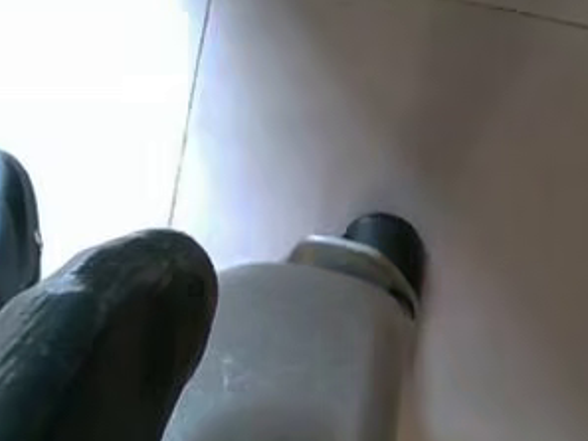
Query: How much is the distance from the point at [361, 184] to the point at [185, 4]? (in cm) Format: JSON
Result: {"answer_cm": 18.4}
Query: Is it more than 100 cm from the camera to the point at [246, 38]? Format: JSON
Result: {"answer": false}
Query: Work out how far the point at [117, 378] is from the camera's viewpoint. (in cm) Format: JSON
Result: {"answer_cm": 7.6}
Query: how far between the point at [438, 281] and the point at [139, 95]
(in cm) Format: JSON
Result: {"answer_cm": 26.3}
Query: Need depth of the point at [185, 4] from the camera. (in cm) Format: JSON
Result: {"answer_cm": 59.2}
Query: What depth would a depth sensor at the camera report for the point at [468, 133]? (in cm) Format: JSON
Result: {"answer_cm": 59.6}
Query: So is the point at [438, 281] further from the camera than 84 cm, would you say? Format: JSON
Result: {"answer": false}
